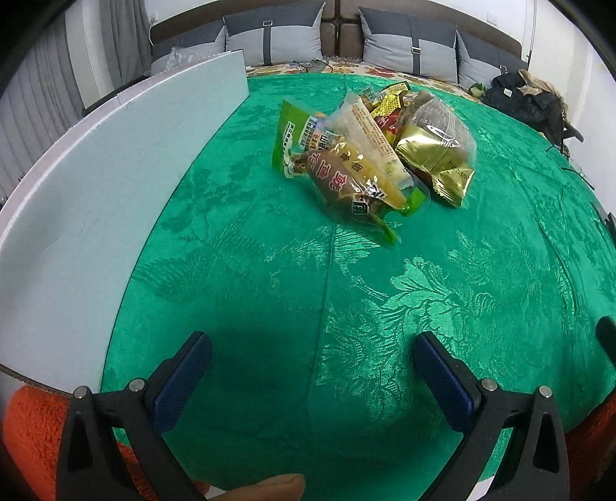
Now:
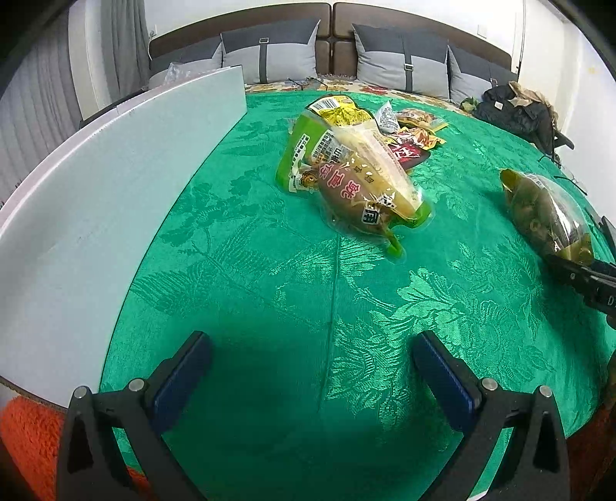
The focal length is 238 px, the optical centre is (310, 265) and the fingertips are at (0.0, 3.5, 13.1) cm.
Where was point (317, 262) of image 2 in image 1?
[312, 249]
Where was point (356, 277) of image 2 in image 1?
[350, 265]
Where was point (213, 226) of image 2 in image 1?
[211, 213]
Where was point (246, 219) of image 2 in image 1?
[244, 205]
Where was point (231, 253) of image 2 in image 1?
[229, 239]
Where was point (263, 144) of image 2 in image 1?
[263, 129]
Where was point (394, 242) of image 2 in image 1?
[387, 231]
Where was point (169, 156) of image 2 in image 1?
[168, 144]
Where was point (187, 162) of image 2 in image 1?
[187, 149]
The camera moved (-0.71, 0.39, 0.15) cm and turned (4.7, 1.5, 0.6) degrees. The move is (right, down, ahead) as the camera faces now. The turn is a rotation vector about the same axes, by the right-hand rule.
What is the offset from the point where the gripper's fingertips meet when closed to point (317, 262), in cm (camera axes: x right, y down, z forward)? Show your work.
In image 1: (312, 249)
Lens distortion: small
With the camera's turn undone = (312, 249) rotated by (-4.7, -1.5, -0.6) degrees = (306, 269)
Disparity in x = 306 - 317 = -11 px
Pixels from centre = 306 - 310 = -4 px
Depth = (focal length × move right - pixels from centre × move ahead) / disparity = (238 × (-0.71) - (-4) × 0.15) / (-11) = (-168.98 - (-0.6)) / (-11) = -168.38 / (-11) = 15.3 cm
Right of the camera = (x - centre x) × depth / focal length = (317 - 310) × 15.3 / 238 = 0.5 cm
Down from the camera = (y - centre y) × depth / focal length = (262 - 265) × 15.3 / 238 = -0.2 cm
Offset = (right, down, depth) - fingertips = (0.5, -0.2, 15.3) - (0.0, 3.5, 13.1) = (0.5, -3.7, 2.2) cm
Is that point where the fingertips would close? no
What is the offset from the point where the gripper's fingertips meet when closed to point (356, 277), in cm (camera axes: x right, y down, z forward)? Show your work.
In image 1: (350, 265)
Lens distortion: small
With the camera's turn undone = (350, 265) rotated by (-4.7, -1.5, -0.6) degrees = (344, 284)
Disparity in x = 344 - 356 = -12 px
Pixels from centre = 344 - 310 = 34 px
Depth = (focal length × move right - pixels from centre × move ahead) / disparity = (238 × (-0.71) - 34 × 0.15) / (-12) = (-168.98 - 5.1) / (-12) = -174.08 / (-12) = 14.5 cm
Right of the camera = (x - centre x) × depth / focal length = (356 - 310) × 14.5 / 238 = 2.8 cm
Down from the camera = (y - centre y) × depth / focal length = (277 - 265) × 14.5 / 238 = 0.7 cm
Offset = (right, down, depth) - fingertips = (2.8, 0.7, 14.5) - (0.0, 3.5, 13.1) = (2.8, -2.8, 1.4) cm
Is that point where the fingertips would close? no
